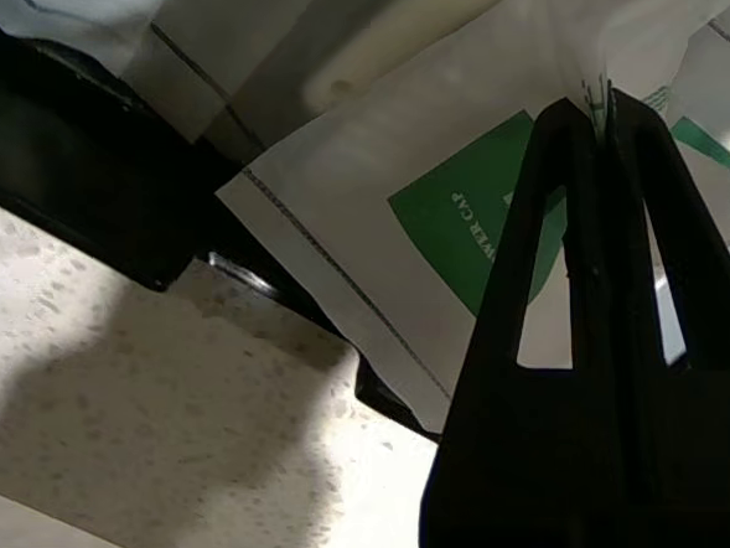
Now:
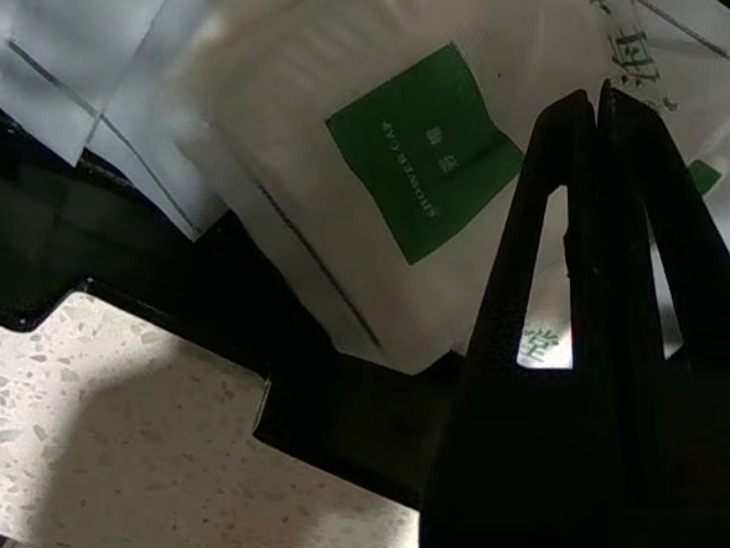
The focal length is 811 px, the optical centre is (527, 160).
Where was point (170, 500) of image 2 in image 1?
[199, 474]
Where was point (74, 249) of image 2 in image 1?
[197, 222]
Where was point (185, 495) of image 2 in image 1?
[215, 469]
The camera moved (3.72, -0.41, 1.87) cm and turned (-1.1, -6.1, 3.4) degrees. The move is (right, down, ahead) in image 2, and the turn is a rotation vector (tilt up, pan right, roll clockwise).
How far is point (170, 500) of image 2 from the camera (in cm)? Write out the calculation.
Match in image 1: (199, 474)
Lens distortion: small
With the camera's turn undone = (199, 474) rotated by (1.1, 6.1, -3.4) degrees = (315, 461)
Shift in x = 315 - 170 = 145 px
Pixels from centre = 315 - 527 = -212 px
Depth = (focal length · move right - pixels from centre · move ahead) / shift = (811 · 3.72 - (-212) · 1.87) / 145 = (3016.92 - (-396.44)) / 145 = 3413.36 / 145 = 23.5 cm
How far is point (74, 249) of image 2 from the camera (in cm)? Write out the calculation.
Match in image 1: (197, 222)
Lens distortion: small
With the camera's turn undone = (197, 222) rotated by (1.1, 6.1, -3.4) degrees = (298, 221)
Shift in x = 298 - 74 = 224 px
Pixels from centre = 298 - 527 = -229 px
Depth = (focal length · move right - pixels from centre · move ahead) / shift = (811 · 3.72 - (-229) · 1.87) / 224 = (3016.92 - (-428.23)) / 224 = 3445.15 / 224 = 15.4 cm
